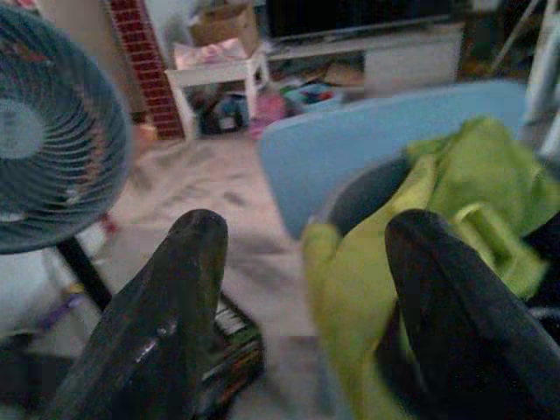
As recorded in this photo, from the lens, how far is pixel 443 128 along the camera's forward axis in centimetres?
47.3

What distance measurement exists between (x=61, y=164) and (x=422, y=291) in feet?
1.488

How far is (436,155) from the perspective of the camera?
1.299 feet

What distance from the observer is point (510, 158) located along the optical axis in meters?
0.363

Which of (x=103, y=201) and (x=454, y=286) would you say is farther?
(x=103, y=201)

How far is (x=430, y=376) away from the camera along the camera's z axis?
0.252 ft

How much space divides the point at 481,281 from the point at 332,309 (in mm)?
213

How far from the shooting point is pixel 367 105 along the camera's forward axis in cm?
45.5

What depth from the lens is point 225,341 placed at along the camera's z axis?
766mm

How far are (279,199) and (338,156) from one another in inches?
3.87

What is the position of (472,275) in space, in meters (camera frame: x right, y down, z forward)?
(0.036, 0.012, 0.068)

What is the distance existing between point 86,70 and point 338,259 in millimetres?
362

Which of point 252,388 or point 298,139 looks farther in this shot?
point 252,388

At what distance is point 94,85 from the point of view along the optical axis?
0.420 m

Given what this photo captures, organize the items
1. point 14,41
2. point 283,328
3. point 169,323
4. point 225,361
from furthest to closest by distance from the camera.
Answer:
point 283,328
point 225,361
point 14,41
point 169,323

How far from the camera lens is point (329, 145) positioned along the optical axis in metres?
0.469

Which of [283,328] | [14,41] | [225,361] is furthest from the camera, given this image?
[283,328]

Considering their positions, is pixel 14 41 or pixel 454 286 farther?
pixel 14 41

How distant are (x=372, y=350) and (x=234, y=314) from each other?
640mm

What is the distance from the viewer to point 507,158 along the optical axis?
36.3 cm

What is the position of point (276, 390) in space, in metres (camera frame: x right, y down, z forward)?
(-0.015, 0.418, 0.822)

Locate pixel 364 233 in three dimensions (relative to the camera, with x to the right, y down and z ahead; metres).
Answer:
(0.069, 0.020, 0.305)

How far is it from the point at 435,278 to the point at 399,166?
389 millimetres
